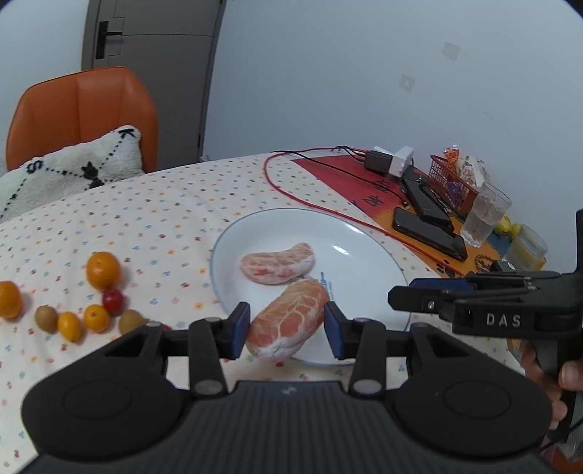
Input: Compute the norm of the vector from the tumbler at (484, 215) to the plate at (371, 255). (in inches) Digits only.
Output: 12.7
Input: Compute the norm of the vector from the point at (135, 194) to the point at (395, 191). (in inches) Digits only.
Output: 21.0
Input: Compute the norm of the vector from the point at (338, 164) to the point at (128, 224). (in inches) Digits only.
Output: 18.7
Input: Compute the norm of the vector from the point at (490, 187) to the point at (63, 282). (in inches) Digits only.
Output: 27.5
